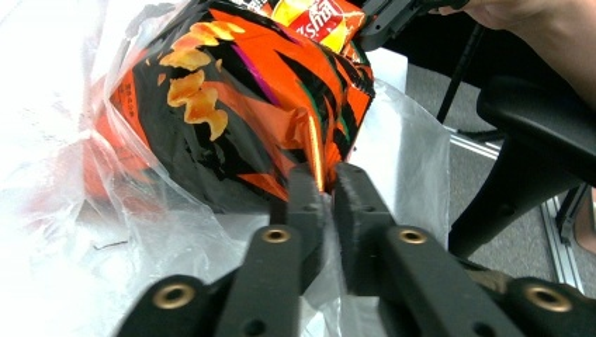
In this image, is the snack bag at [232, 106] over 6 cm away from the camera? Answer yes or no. Yes.
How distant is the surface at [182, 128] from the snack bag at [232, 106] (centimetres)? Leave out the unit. 3.9
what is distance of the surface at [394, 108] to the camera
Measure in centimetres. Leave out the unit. 32.8
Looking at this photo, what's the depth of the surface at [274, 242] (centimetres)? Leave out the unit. 6.9
